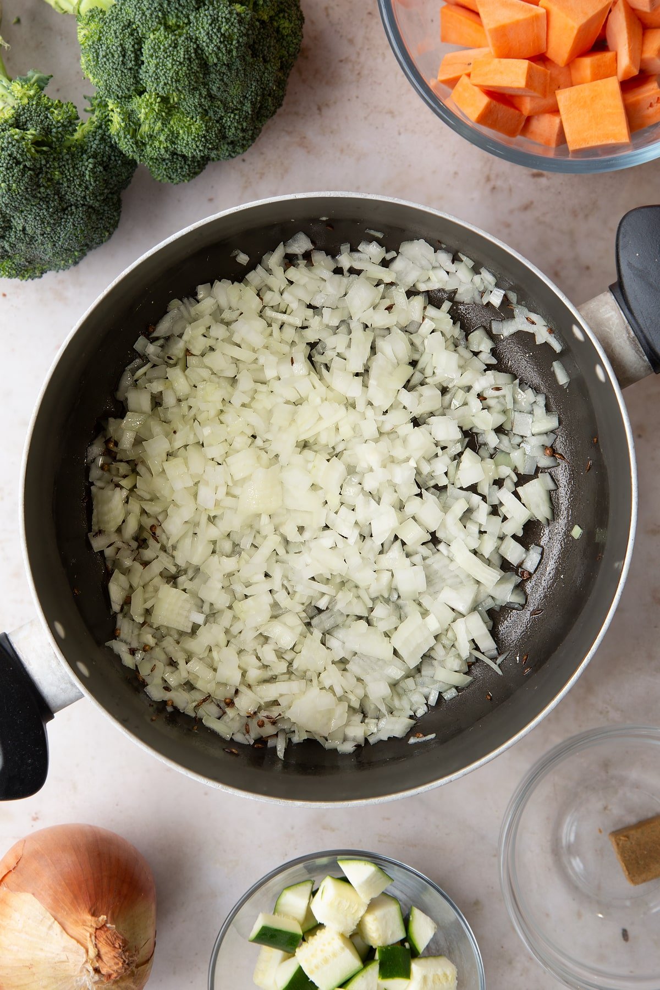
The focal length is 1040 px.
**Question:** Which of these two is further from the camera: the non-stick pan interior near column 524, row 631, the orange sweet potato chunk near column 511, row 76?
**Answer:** the non-stick pan interior

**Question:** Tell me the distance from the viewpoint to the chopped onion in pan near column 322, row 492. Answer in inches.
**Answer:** ~18 inches

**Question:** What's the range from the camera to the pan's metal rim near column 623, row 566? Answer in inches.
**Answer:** ~17 inches

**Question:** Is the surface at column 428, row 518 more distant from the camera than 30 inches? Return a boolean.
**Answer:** false

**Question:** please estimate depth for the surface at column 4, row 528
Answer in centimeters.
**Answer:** ~50 centimeters

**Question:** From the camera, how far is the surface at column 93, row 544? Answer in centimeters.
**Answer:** ~47 centimeters

